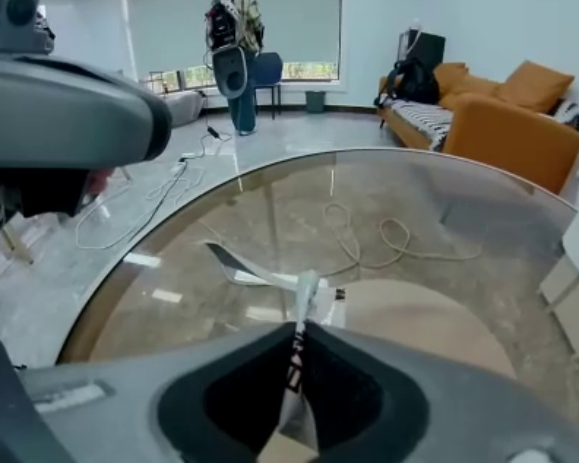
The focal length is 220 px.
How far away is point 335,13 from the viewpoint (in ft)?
7.01

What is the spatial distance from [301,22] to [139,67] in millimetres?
2903

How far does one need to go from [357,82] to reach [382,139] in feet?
4.78

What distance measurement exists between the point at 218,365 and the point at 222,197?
21.2 centimetres

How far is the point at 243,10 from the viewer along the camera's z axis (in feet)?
5.26

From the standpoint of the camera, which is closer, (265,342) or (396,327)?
(265,342)

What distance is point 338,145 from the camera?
1.76 meters

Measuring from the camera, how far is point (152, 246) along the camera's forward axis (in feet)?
0.61

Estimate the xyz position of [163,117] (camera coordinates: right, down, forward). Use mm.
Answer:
(-44, -38, 65)

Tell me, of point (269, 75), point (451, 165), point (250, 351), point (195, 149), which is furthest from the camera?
point (269, 75)

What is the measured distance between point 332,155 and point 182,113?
3.08 m

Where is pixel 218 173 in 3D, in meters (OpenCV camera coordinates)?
(-0.467, -0.377, 1.381)

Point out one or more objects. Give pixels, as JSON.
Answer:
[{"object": "paper scrap", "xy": [304, 294]}]

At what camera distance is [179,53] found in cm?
271.9

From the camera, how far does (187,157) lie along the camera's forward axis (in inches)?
65.51

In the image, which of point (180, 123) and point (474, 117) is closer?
point (474, 117)

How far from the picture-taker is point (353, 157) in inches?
12.72

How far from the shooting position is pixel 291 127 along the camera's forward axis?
2.27 m
